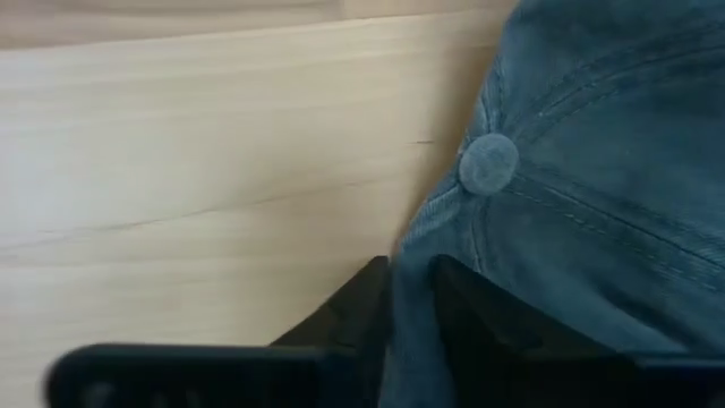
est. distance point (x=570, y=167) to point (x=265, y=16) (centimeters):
9.7
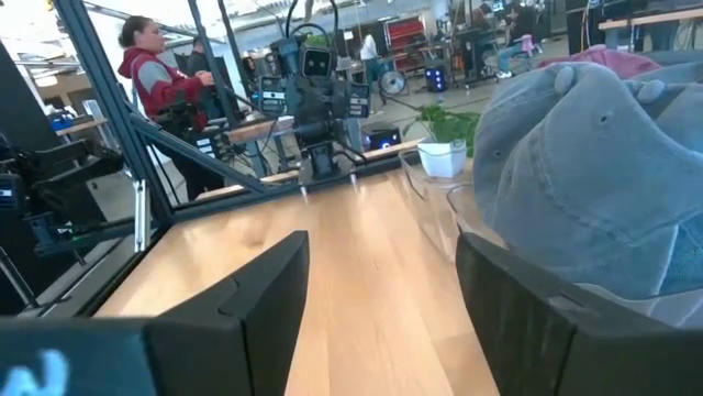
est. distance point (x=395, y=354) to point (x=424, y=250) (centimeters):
16.8
